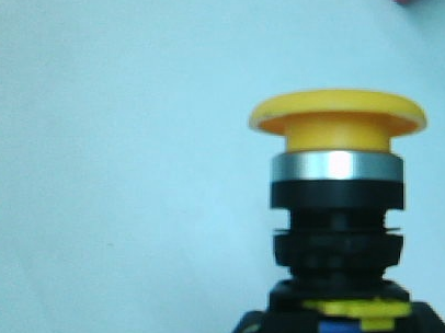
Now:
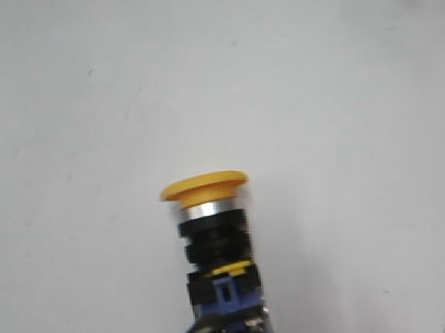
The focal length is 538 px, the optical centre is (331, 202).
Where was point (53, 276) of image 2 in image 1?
[17, 179]
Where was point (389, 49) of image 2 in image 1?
out of view
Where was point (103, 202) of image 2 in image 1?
[49, 109]
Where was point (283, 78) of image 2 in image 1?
out of view
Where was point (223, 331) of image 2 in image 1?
on the gripper
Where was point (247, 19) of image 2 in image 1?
out of view
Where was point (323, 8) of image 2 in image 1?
out of view
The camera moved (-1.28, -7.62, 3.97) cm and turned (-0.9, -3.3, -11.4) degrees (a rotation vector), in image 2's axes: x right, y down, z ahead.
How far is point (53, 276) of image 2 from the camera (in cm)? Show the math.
Match in image 1: (17, 179)
Lens distortion: small
Without the rotation = (17, 179) rotated by (0.9, 3.3, 11.4) degrees = (68, 115)
Parallax in y = 115 - 276 = -161 px
Pixels from centre = 115 - 202 = -87 px
Depth = (focal length · move down - pixels from centre · move ahead) / parallax = (538 · (-7.62) - (-87) · 3.97) / (-161) = (-4099.56 - (-345.39)) / (-161) = -3754.17 / (-161) = 23.3 cm
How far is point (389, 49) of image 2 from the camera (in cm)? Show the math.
Match in image 1: out of view, so can't triangulate
Estimated depth ≈ 26.5 cm
